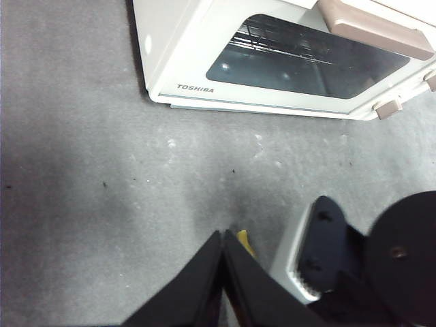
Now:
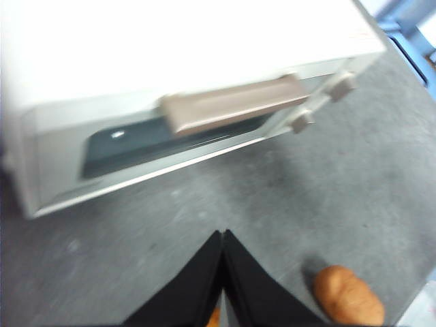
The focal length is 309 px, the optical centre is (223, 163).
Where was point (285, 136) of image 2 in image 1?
[361, 128]
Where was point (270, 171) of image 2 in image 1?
[342, 152]
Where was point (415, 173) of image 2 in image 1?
out of view
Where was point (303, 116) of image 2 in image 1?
[395, 102]
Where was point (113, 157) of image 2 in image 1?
[244, 60]
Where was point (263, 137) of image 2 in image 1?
[347, 115]
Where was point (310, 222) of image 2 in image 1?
[370, 210]
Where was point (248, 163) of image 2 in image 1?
[324, 137]
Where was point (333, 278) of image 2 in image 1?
hidden
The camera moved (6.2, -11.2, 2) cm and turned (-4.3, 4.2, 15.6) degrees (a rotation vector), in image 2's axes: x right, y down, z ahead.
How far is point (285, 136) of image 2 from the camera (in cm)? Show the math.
Match in image 1: (361, 128)
Lens distortion: small
Without the rotation = (361, 128) rotated by (4.3, -4.2, -15.6) degrees = (320, 73)
Disparity in y = 73 - 136 = -63 px
Pixels from centre = 73 - 163 = -90 px
Depth = (focal length × move down - pixels from centre × move ahead) / disparity = (309 × (-11.2) - (-90) × 2) / (-63) = (-3460.8 - (-180)) / (-63) = -3280.8 / (-63) = 52.1 cm
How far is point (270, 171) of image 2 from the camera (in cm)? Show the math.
Match in image 1: (342, 152)
Lens distortion: small
Without the rotation = (342, 152) rotated by (4.3, -4.2, -15.6) degrees = (308, 101)
Disparity in y = 101 - 171 = -70 px
Pixels from centre = 101 - 163 = -62 px
Depth = (focal length × move down - pixels from centre × move ahead) / disparity = (309 × (-11.2) - (-62) × 2) / (-70) = (-3460.8 - (-124)) / (-70) = -3336.8 / (-70) = 47.7 cm
